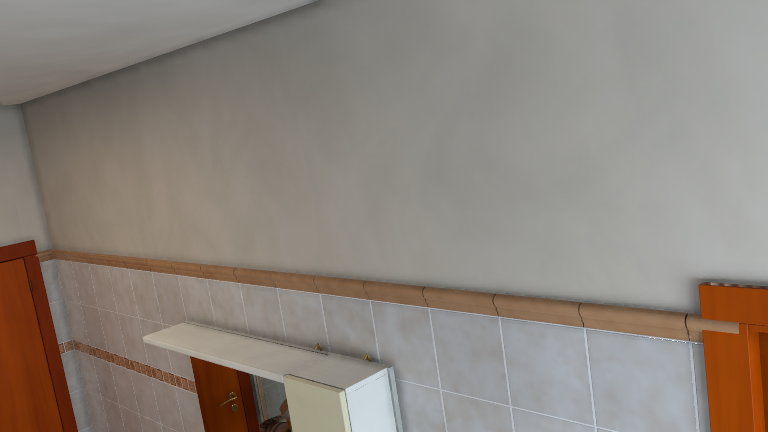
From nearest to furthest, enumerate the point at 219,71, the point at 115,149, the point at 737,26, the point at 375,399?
the point at 737,26, the point at 375,399, the point at 219,71, the point at 115,149

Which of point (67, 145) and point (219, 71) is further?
point (67, 145)

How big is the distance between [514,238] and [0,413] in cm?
280.5

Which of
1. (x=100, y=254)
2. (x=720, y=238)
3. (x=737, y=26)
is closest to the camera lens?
(x=737, y=26)

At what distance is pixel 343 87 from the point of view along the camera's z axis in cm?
166.8

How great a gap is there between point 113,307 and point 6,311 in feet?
2.056

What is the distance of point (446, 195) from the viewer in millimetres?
1510

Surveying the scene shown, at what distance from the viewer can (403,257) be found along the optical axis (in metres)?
1.646

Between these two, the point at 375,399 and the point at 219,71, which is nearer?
the point at 375,399

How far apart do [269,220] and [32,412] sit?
203.6 cm

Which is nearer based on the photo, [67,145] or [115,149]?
[115,149]

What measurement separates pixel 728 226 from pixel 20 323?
3116mm

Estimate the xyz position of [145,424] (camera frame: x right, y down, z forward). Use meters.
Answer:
(-1.022, 0.893, 2.972)

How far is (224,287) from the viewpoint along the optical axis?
2.258 metres

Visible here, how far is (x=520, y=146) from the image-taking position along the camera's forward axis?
4.431 feet

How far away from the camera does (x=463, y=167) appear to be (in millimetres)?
1461

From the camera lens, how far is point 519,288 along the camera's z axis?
1425mm

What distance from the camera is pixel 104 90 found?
2580 millimetres

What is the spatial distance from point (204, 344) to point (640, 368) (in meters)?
1.377

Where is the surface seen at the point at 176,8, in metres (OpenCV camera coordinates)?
(-0.449, -0.449, 1.501)

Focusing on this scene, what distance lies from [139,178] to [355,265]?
3.754 feet

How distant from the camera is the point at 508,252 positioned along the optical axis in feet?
4.675

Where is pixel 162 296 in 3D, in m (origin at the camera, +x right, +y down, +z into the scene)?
(-0.828, 0.301, 2.593)
